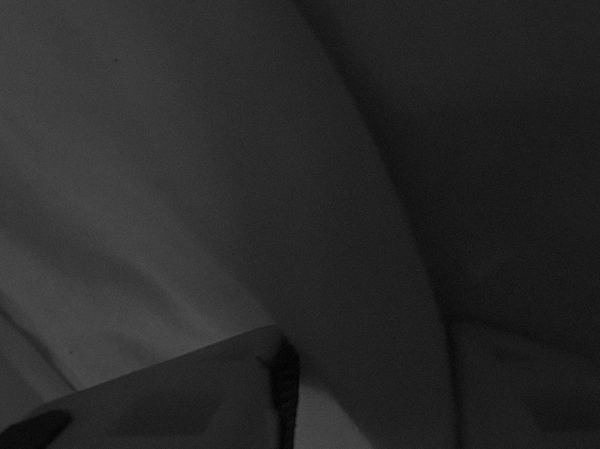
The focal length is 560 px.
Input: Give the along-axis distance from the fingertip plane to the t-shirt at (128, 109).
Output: Looks like 1 centimetre.
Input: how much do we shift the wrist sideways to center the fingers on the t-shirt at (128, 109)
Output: Probably 4 centimetres to the left.
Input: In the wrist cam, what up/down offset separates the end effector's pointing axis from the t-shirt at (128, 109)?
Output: Just 4 centimetres up.
